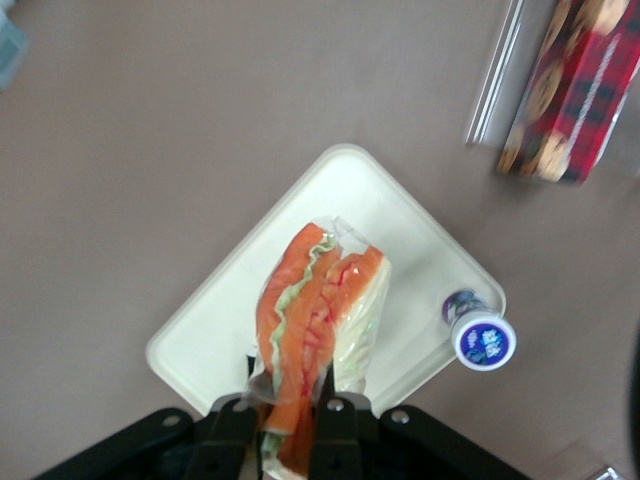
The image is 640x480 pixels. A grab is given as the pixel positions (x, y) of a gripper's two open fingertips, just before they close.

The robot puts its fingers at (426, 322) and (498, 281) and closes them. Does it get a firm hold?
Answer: No

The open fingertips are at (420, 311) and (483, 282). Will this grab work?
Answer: No

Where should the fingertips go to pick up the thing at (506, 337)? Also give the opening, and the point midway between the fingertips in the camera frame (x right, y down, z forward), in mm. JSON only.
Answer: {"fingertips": [[441, 347], [512, 312]], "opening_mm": 77, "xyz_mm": [151, 89, 383]}

